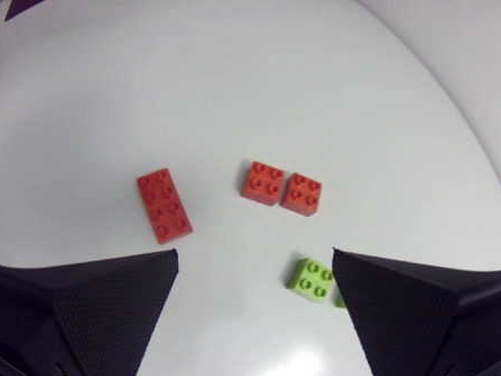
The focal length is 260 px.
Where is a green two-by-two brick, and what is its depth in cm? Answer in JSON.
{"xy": [311, 281], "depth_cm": 20.6}
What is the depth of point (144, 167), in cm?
22.6
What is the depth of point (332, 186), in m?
0.272
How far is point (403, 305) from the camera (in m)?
0.061
